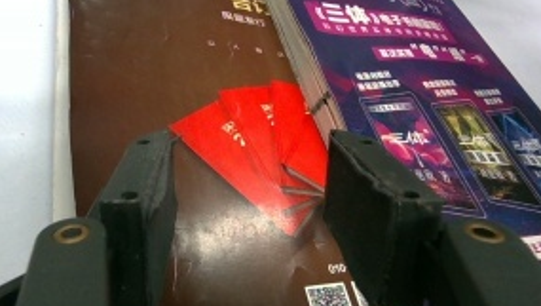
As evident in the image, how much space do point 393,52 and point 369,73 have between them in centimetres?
3.5

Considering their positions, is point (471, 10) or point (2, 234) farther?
point (471, 10)

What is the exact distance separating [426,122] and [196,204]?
0.433ft

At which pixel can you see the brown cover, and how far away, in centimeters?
[196, 48], 18.7 centimeters

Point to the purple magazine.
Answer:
[422, 84]

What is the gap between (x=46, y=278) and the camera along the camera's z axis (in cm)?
5.5

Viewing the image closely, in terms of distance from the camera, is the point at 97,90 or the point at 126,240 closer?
the point at 126,240

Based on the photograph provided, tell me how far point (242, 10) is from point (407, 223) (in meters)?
0.173

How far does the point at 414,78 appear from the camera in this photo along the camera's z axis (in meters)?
0.237

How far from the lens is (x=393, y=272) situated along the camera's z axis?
79 mm

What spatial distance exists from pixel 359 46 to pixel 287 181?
103 mm

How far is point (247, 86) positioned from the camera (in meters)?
0.188

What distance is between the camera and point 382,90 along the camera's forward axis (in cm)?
21.7

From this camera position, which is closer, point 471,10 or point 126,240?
point 126,240

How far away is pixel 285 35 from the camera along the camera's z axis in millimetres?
216

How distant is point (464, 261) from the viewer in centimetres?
6.5

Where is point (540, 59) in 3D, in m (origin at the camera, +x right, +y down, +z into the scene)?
(0.223, -0.078, 0.369)

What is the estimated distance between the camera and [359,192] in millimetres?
87

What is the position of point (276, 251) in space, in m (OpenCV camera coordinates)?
(0.001, 0.034, 0.147)
